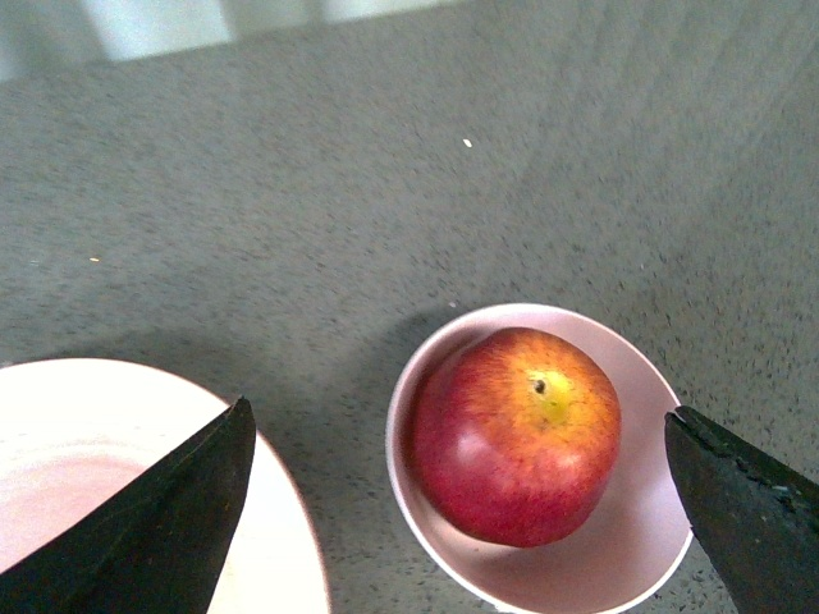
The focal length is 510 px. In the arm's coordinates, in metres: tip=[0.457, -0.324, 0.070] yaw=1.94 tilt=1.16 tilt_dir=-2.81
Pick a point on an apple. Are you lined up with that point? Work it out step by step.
Apple: pixel (513, 444)
Where the gripper would land if it went straight down: (407, 533)
Error right in the image ≈ 0.033 m
Error up in the image ≈ 0.024 m
Image right, in the arm's axes = (cos(yaw), sin(yaw)) = (cos(1.94), sin(1.94)) = (-0.361, 0.933)
Image up, in the arm's axes = (-sin(yaw), cos(yaw)) = (-0.933, -0.361)
Move = error right * image right + error up * image up = 0.033 * (-0.361, 0.933) + 0.024 * (-0.933, -0.361) = (-0.034, 0.022) m
Target = tip + move = (0.457, -0.324) + (-0.034, 0.022) = (0.423, -0.302) m
Length of the move = sqrt((-0.034)^2 + 0.022^2) = 0.040 m
Lined up (within 0.02 m)? 0.040 >= 0.02, so no
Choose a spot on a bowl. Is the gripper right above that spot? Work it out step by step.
Bowl: pixel (612, 563)
Where the gripper would land if it went straight down: (407, 533)
Error right in the image ≈ 0.076 m
Error up in the image ≈ -0.006 m
Image right, in the arm's axes = (cos(yaw), sin(yaw)) = (cos(1.94), sin(1.94)) = (-0.361, 0.933)
Image up, in the arm's axes = (-sin(yaw), cos(yaw)) = (-0.933, -0.361)
Move = error right * image right + error up * image up = 0.076 * (-0.361, 0.933) + (-0.006) * (-0.933, -0.361) = (-0.022, 0.073) m
Target = tip + move = (0.457, -0.324) + (-0.022, 0.073) = (0.435, -0.251) m
Length of the move = sqrt((-0.022)^2 + 0.073^2) = 0.076 m
Lined up (within 0.02 m)? 0.076 >= 0.02, so no
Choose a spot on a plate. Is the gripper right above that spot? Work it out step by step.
Plate: pixel (86, 422)
Where the gripper would land if it went straight down: (407, 533)
Error right in the image ≈ -0.140 m
Error up in the image ≈ 0.051 m
Image right, in the arm's axes = (cos(yaw), sin(yaw)) = (cos(1.94), sin(1.94)) = (-0.361, 0.933)
Image up, in the arm's axes = (-sin(yaw), cos(yaw)) = (-0.933, -0.361)
Move = error right * image right + error up * image up = -0.140 * (-0.361, 0.933) + 0.051 * (-0.933, -0.361) = (0.003, -0.149) m
Target = tip + move = (0.457, -0.324) + (0.003, -0.149) = (0.460, -0.473) m
Length of the move = sqrt(0.003^2 + (-0.149)^2) = 0.149 m
Lined up (within 0.02 m)? 0.149 >= 0.02, so no
